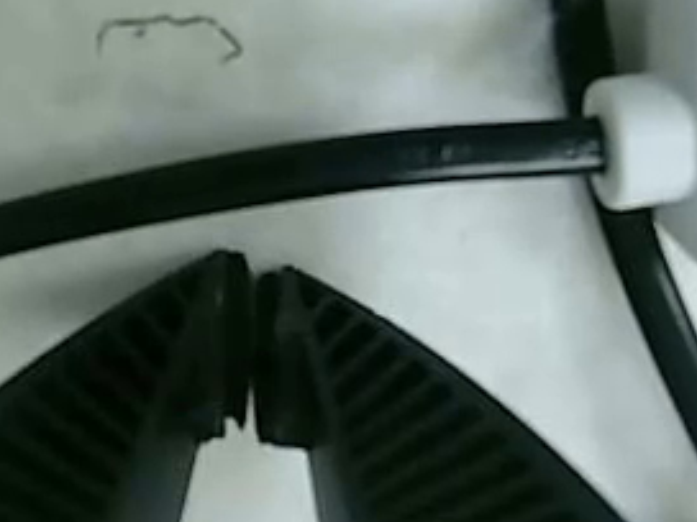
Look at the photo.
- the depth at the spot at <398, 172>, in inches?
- Roughly 4.1 inches from the viewpoint.
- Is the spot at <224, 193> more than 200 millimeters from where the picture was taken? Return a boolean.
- false
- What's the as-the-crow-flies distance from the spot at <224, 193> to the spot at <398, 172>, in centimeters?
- Straight line: 1.6 centimeters.
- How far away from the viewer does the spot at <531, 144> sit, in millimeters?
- The spot at <531, 144> sits about 106 millimeters away.
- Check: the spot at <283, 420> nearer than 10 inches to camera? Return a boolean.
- true
